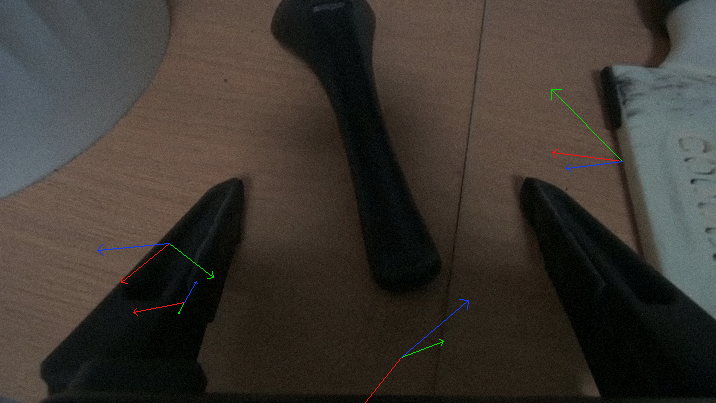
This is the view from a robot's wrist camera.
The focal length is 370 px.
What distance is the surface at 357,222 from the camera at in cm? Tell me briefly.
Depth: 13.5 centimeters.
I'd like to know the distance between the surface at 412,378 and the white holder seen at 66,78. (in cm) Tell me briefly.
My estimate is 15.7 centimeters.
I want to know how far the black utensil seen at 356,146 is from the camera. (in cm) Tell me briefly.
13.6 centimeters or so.
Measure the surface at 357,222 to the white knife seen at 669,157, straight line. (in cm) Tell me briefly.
Somewhere around 11.8 centimeters.
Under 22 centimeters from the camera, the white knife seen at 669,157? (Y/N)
Y
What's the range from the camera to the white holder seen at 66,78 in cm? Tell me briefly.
Maybe 13.0 centimeters.
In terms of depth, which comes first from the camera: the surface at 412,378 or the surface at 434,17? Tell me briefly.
Should be the surface at 412,378.
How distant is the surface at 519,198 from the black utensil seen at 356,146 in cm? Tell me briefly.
Around 6.4 centimeters, point to point.
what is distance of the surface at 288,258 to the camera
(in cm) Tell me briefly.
13.0 centimeters, roughly.
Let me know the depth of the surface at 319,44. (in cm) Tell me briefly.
The depth is 14.8 centimeters.
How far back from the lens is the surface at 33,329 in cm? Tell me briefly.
I'd estimate 12.4 centimeters.
